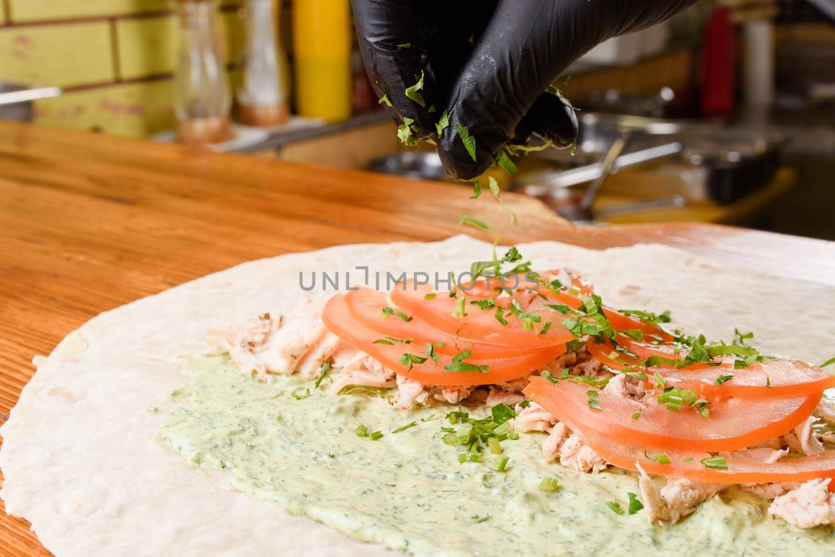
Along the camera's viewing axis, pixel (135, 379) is 36.0 centimeters out.
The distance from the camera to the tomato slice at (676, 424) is 33.1 centimeters.
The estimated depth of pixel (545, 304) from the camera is 35.9 centimeters.
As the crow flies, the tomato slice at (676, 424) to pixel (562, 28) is 10.7 centimeters.
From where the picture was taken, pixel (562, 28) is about 33.6 centimeters away.
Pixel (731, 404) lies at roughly 33.4 centimeters from the camera.
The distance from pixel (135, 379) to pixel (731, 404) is 16.3 centimeters.
